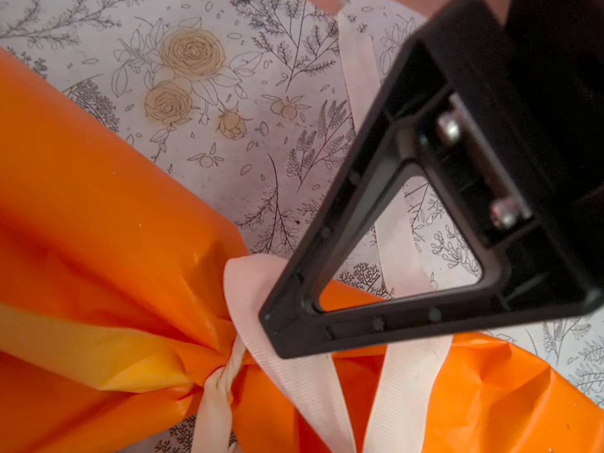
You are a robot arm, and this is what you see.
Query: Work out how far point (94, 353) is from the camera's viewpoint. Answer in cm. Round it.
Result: 12 centimetres
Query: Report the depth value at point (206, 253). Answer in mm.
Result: 159 millimetres
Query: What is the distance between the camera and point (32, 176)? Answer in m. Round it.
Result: 0.15 metres
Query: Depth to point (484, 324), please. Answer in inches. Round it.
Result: 3 inches
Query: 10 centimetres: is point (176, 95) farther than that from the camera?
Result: yep
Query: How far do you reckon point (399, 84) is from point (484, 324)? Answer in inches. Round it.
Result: 2 inches
